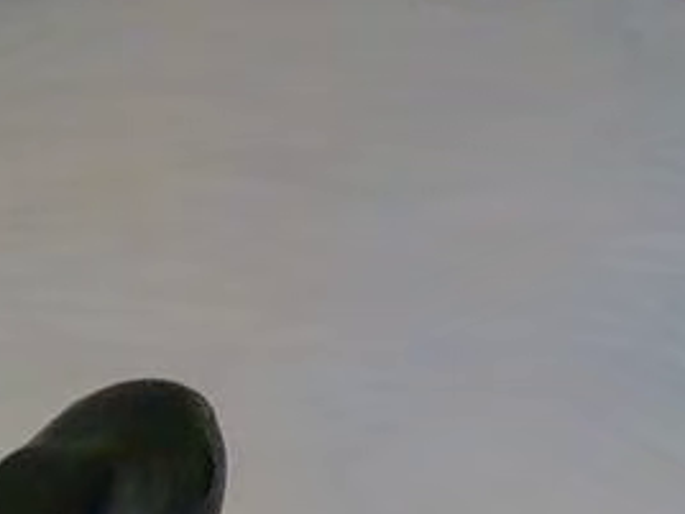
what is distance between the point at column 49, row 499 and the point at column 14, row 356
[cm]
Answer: About 44.4 centimeters
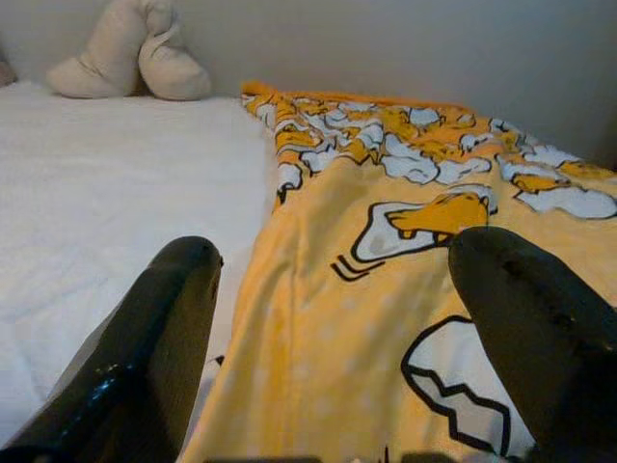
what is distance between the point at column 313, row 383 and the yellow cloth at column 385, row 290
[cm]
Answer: About 9.4 centimeters
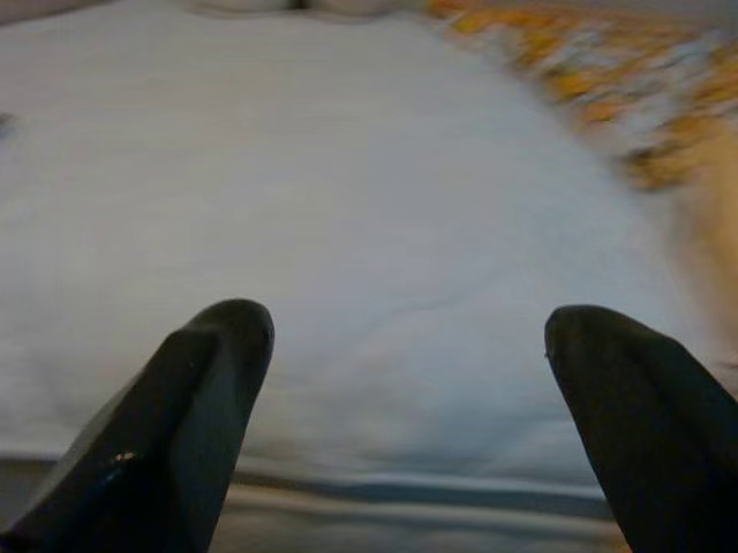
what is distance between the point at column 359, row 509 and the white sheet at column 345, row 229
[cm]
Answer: About 21.2 centimeters
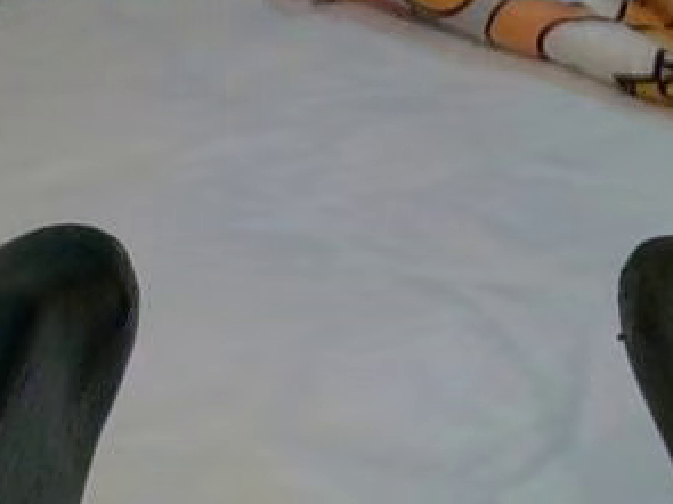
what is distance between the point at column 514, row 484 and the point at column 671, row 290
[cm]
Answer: About 25.7 centimeters
